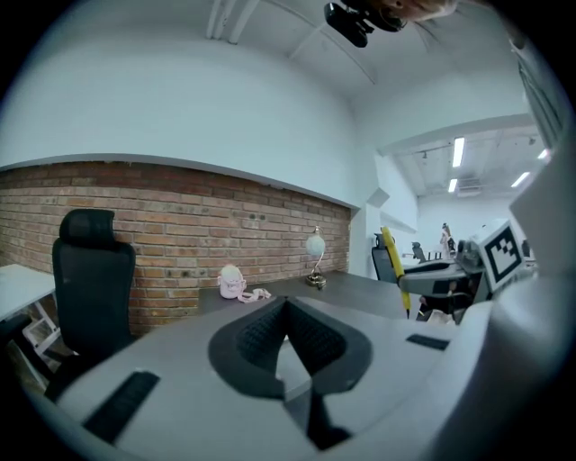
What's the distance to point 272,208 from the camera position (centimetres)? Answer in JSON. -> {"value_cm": 93.0}
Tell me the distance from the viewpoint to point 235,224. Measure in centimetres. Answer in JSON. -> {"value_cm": 78.7}
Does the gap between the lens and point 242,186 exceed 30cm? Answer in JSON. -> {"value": true}
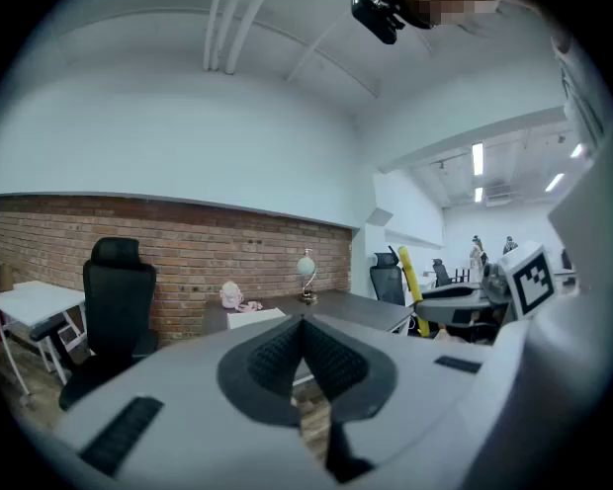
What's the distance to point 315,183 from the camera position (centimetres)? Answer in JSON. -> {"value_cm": 127.9}
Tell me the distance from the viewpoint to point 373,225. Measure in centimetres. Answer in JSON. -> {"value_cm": 162.6}
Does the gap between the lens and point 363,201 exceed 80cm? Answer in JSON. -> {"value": true}
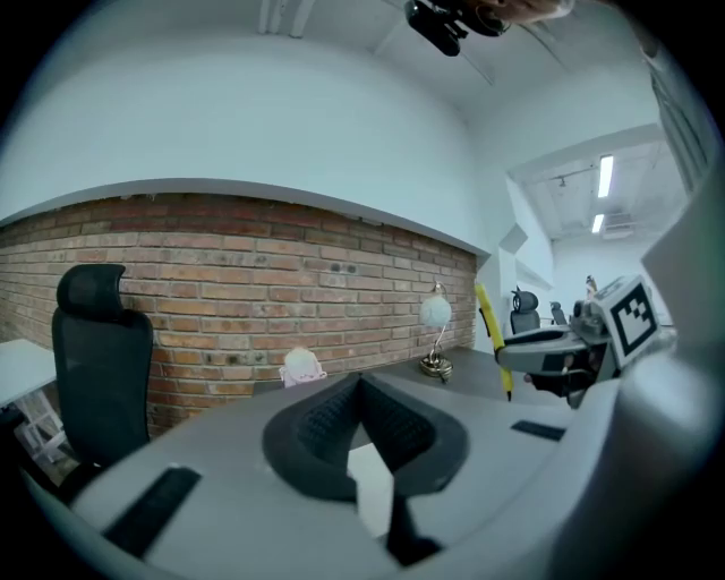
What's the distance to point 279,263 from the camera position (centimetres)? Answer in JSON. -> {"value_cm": 58.2}
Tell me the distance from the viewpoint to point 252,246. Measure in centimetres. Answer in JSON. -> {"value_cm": 53.8}
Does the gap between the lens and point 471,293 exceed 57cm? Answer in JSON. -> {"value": true}
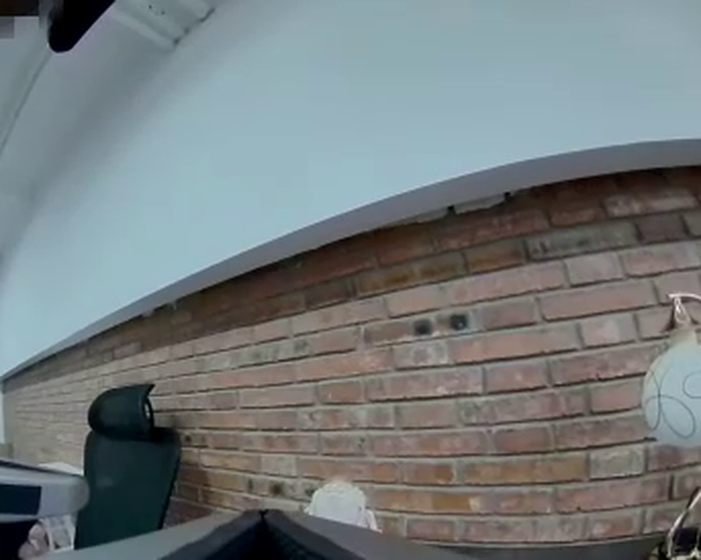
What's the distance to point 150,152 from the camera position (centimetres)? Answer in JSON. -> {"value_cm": 102.6}
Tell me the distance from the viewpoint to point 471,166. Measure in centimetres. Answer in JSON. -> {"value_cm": 55.2}
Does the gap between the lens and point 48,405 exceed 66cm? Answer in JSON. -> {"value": true}
